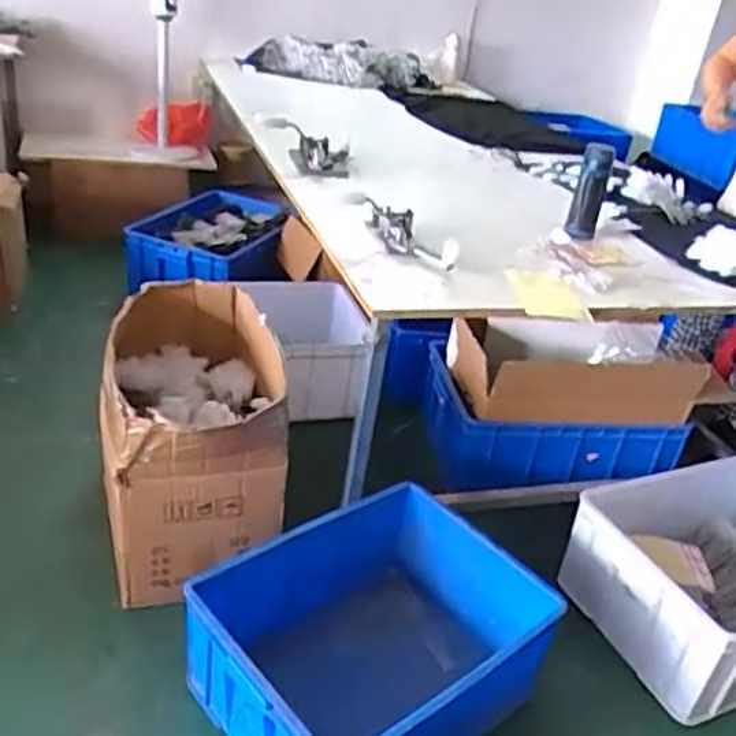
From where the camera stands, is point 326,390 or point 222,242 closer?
point 326,390

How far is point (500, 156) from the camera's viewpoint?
7.114 ft

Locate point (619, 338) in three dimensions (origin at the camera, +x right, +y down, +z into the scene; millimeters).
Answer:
(586, -69, 1783)

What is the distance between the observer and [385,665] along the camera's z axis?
1.495 m

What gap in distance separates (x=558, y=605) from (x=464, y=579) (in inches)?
8.80

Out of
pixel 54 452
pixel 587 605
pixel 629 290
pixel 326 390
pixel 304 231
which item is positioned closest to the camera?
pixel 629 290

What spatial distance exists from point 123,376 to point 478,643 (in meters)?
0.932

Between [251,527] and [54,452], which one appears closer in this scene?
[251,527]

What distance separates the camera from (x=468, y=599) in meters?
1.507

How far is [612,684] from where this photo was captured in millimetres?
1505

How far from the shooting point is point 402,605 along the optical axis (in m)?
1.546

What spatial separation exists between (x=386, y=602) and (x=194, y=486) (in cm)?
47.3

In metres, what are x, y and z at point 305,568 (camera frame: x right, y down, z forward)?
(-0.116, 0.372, 1.417)

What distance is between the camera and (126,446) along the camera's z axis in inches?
51.07

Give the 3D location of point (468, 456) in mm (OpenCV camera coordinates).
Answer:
(244, 214, 1854)

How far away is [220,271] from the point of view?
238.2 centimetres

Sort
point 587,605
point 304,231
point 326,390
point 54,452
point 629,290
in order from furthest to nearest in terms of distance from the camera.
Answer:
point 304,231
point 326,390
point 54,452
point 587,605
point 629,290

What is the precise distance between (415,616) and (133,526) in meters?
0.583

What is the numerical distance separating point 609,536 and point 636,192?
88.3 centimetres

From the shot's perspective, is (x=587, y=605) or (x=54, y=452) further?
(x=54, y=452)

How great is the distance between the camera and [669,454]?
187.8 cm

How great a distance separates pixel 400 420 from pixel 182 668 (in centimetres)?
90.9

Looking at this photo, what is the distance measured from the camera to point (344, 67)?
276.6 cm
